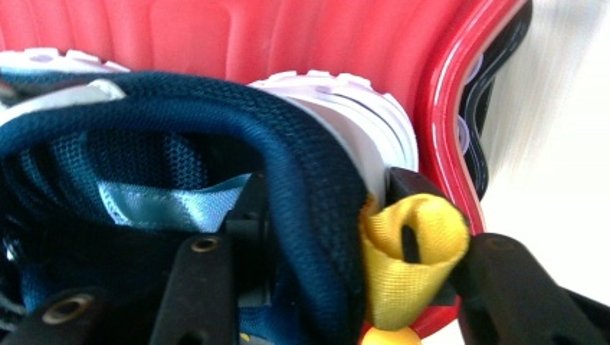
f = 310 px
How far from the camera would you say the surface at (128, 193) is, in metres? Reply in plain English.
Answer: Measured from the camera, the surface at (128, 193) is 0.097m away.
What's the depth to the surface at (481, 161), in metres? Reply in plain English.
Answer: From where the picture was taken, the surface at (481, 161) is about 0.319m away.
Guess how far the surface at (586, 17) is from the lens. Answer in metres. Reply in plain English.
Answer: The distance between the lens and the surface at (586, 17) is 0.341m.
Need the farther of the surface at (128, 189) and the surface at (525, 99) from the camera. Reply in plain English.
Answer: When the surface at (128, 189) and the surface at (525, 99) are compared by camera distance, the farther is the surface at (525, 99).
how far is the surface at (586, 17) from the surface at (128, 189) in real life
Answer in metres. Reply in plain English.
Answer: The segment joining the surface at (128, 189) and the surface at (586, 17) has a length of 0.471m.
Say the depth of the surface at (583, 61). Answer in metres. Reply in plain English.
Answer: The surface at (583, 61) sits 0.348m from the camera.
